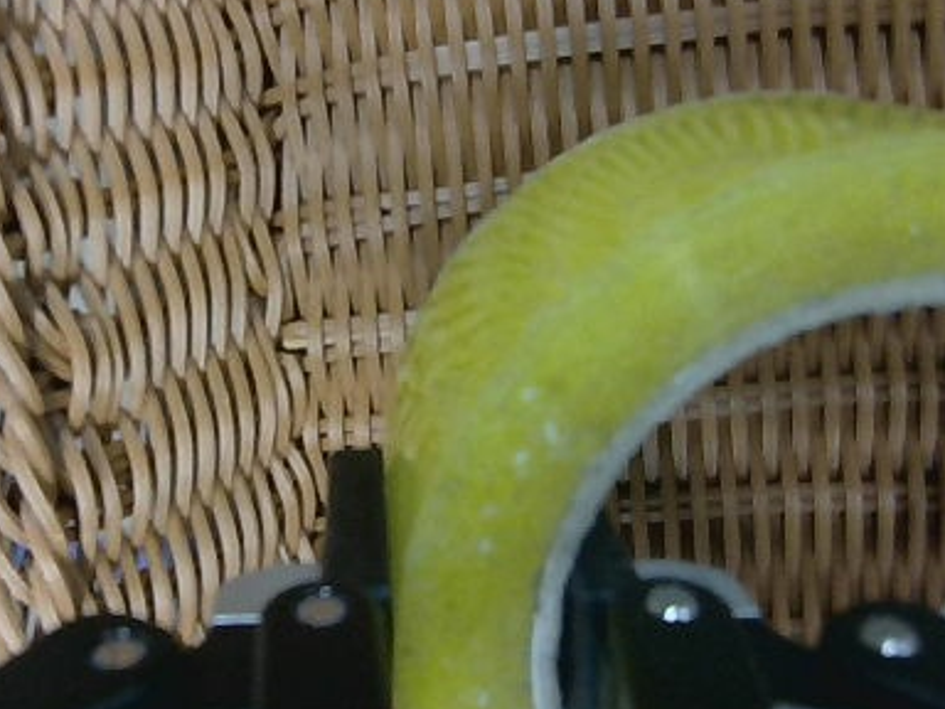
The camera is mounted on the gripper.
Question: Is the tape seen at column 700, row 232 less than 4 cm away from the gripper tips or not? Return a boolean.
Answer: false

